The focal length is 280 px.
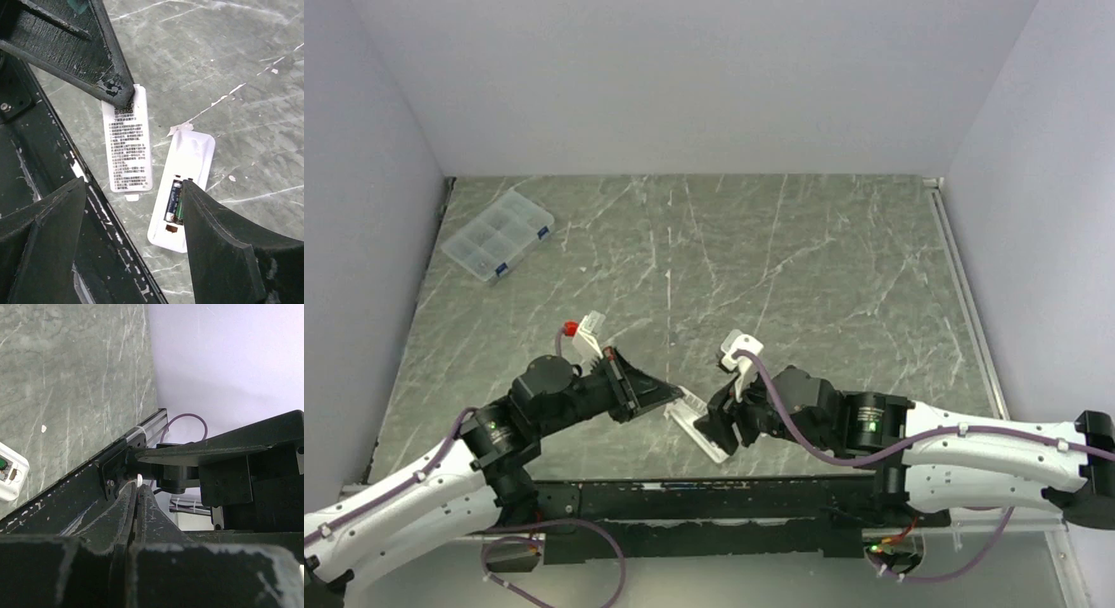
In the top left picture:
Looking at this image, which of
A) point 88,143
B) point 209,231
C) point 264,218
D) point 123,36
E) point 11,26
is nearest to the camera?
point 209,231

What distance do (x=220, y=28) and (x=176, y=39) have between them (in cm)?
5.7

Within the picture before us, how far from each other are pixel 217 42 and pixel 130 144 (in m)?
0.270

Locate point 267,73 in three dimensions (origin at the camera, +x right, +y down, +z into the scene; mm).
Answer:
(140, -96, 337)

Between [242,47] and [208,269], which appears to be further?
[242,47]

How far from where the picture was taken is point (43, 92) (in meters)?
0.381

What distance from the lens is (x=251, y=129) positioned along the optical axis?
1.057ft

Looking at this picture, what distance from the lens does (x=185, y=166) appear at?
0.300m

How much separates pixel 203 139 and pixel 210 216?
221mm

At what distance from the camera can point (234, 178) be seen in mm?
312

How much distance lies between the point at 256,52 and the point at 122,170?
0.920ft

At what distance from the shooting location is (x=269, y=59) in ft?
1.117

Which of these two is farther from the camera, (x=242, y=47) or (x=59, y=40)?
(x=242, y=47)

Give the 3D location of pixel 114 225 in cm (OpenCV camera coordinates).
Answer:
(-4.4, 8.5, 31.7)

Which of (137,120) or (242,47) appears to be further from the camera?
(242,47)

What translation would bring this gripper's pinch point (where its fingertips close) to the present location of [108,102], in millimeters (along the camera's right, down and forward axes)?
(-11, -43, -10)

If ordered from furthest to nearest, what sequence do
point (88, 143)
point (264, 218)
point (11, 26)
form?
point (88, 143) > point (264, 218) > point (11, 26)

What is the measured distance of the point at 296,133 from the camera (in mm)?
314

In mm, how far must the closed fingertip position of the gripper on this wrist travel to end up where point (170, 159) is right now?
164

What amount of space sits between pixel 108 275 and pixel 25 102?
0.801 feet

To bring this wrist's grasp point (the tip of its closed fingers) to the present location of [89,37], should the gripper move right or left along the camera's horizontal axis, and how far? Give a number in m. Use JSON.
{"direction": "left", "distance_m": 0.020}

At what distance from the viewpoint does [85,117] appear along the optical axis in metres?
0.356

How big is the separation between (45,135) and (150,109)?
0.142 m

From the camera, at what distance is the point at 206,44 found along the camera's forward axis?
14.06 inches

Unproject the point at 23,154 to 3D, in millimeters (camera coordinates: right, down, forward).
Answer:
(-168, 3, 352)

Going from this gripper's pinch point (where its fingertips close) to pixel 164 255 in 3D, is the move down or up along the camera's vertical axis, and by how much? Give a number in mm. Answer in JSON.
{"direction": "down", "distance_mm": 95}

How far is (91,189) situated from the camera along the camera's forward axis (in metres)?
0.331
